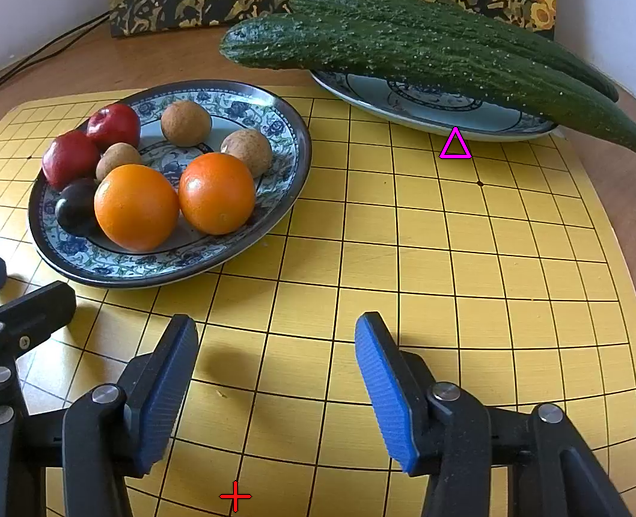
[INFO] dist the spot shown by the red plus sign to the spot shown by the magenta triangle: 20.4 centimetres
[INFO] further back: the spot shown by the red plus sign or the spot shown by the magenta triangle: the spot shown by the magenta triangle
